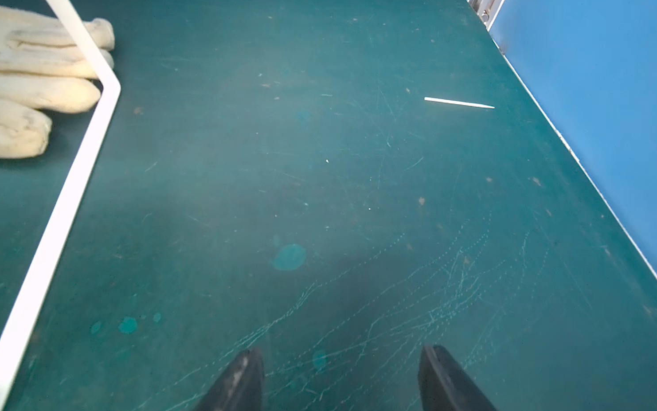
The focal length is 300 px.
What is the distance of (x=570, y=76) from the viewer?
1.026 ft

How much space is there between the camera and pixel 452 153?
0.787ft

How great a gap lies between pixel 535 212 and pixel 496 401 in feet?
0.423

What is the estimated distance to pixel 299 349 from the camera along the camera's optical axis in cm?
15.8

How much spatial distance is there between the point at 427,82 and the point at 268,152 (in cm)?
17.0

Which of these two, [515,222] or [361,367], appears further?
[515,222]

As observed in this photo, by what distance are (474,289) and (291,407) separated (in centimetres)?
12.2

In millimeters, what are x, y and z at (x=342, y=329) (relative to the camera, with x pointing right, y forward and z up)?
(8, 165, -64)

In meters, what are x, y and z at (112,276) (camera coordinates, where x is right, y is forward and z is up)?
(-0.120, 0.169, -0.037)

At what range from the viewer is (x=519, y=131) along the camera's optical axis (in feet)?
0.854

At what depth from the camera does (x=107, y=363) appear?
149mm

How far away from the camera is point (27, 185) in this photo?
0.193 metres

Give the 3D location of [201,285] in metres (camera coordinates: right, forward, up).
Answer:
(-0.072, 0.171, -0.042)

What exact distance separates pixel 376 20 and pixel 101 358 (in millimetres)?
363

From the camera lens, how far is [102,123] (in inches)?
8.74

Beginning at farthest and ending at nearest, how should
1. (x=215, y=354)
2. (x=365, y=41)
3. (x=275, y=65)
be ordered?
(x=365, y=41)
(x=275, y=65)
(x=215, y=354)

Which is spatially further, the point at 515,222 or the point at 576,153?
the point at 576,153

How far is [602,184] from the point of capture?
0.953 ft

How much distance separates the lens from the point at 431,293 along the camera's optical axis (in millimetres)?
179

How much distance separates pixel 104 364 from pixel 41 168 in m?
0.135

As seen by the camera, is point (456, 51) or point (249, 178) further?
point (456, 51)

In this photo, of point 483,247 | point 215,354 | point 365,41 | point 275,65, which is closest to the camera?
point 215,354

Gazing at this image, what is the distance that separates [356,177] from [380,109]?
0.075 meters
